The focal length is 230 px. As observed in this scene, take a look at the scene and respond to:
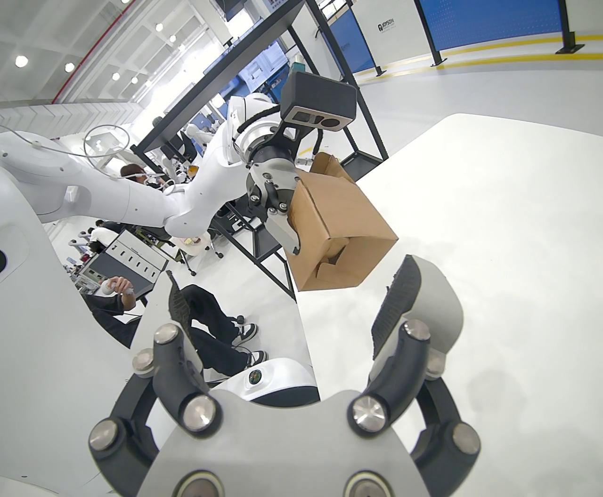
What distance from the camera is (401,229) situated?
44.4 centimetres

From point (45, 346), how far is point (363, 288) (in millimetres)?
441

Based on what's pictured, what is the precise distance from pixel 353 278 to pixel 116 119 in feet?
20.07

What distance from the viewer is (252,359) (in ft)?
3.53

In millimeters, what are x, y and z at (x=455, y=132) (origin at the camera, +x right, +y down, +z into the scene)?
(411, -297, 531)

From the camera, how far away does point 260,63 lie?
3.78 m

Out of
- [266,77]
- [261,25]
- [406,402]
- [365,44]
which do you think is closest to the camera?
[406,402]

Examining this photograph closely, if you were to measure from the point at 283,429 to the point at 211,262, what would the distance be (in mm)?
2512

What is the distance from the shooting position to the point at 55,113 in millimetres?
3332

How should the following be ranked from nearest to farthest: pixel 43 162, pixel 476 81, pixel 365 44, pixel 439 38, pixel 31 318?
1. pixel 31 318
2. pixel 43 162
3. pixel 476 81
4. pixel 439 38
5. pixel 365 44

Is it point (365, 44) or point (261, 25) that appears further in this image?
point (365, 44)

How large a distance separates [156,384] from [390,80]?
13.784ft

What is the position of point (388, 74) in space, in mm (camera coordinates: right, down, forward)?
(1527, -2763, 3307)

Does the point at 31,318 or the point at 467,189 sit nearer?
the point at 31,318

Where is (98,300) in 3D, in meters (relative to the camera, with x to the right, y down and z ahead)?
(-0.808, 0.203, 0.955)

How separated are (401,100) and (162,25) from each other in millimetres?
4749

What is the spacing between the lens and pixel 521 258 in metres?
0.28

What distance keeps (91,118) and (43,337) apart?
563.6 centimetres

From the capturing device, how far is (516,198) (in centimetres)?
33.8

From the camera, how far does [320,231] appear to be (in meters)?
0.19

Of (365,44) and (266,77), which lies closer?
(365,44)

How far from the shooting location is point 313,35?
3727 mm

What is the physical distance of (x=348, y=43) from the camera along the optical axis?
3488 millimetres
